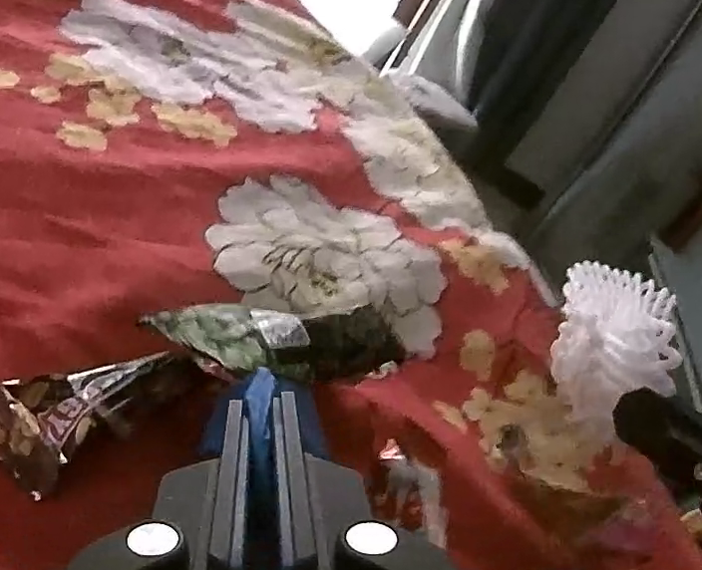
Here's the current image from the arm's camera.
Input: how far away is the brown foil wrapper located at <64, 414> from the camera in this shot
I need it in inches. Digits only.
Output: 5.6
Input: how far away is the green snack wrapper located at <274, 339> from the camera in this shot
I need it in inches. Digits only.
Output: 6.5
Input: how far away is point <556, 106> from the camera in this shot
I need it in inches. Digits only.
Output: 76.6
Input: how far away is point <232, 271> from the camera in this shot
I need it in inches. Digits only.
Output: 8.8
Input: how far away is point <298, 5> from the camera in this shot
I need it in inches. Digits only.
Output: 21.3
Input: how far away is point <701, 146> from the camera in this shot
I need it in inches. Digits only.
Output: 62.6
